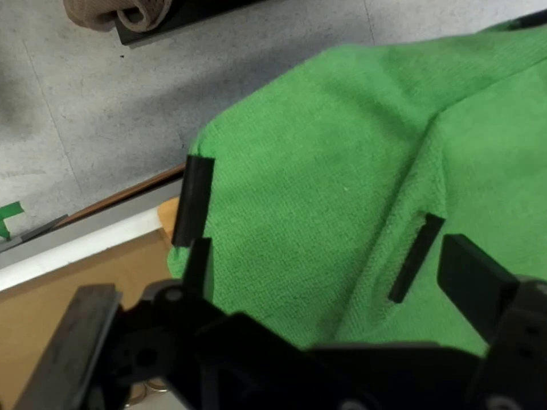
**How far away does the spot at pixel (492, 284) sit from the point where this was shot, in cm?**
13 cm.

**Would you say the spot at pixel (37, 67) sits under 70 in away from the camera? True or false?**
True.

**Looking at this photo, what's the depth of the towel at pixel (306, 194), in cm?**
23 cm.

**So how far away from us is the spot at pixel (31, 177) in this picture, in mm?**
821 mm.

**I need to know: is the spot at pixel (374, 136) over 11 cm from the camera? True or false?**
True.

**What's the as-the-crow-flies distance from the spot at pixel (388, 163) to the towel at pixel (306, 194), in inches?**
2 in.

